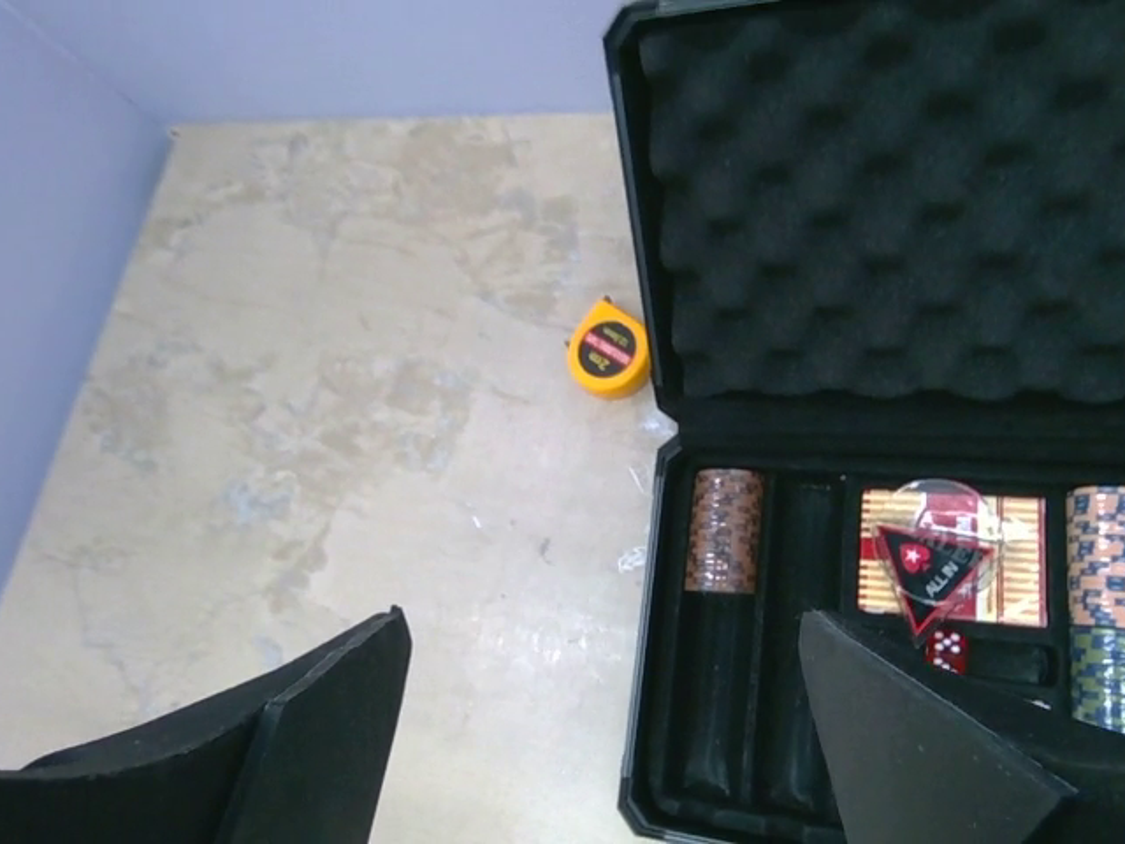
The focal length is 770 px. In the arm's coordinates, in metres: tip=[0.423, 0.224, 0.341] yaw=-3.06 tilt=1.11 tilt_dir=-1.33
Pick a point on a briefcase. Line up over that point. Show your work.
Briefcase: at (983, 196)
Where the gripper would land: (783, 678)
Offset right in the image ≈ 0.120 m
Offset up in the image ≈ 0.197 m
Image right, in the arm's axes = (cos(yaw), sin(yaw)) = (cos(-3.06), sin(-3.06)) = (-0.997, -0.082)
Image up, in the arm's axes = (-sin(yaw), cos(yaw)) = (0.082, -0.997)
Move = offset right · image right + offset up · image up = 0.120 · (-0.997, -0.082) + 0.197 · (0.082, -0.997) = (-0.103, -0.206) m
New position = tip + move = (0.423, 0.224) + (-0.103, -0.206) = (0.320, 0.018) m
Distance to move = √((-0.103)² + (-0.206)²) = 0.230 m
Lined up to begin with (within 0.02 m)? 0.230 ≥ 0.02, so no
